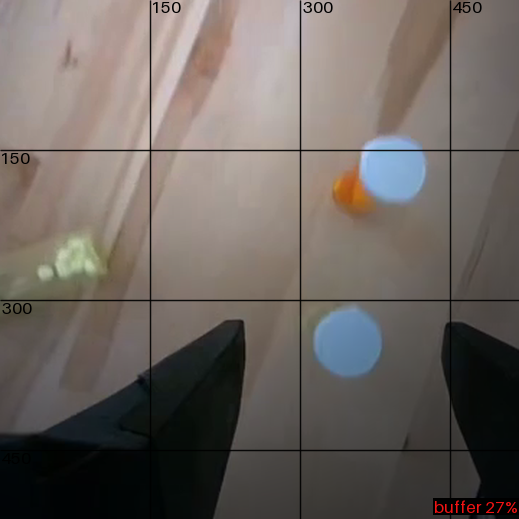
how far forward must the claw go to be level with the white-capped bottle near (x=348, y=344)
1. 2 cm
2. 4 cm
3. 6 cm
3. 6 cm
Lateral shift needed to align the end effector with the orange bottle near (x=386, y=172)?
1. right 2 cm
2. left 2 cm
1. right 2 cm
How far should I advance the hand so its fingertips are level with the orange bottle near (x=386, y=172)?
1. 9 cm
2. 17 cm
1. 9 cm
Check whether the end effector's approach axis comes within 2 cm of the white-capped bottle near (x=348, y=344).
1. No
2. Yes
1. No
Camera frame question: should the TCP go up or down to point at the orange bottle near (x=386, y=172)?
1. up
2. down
1. up
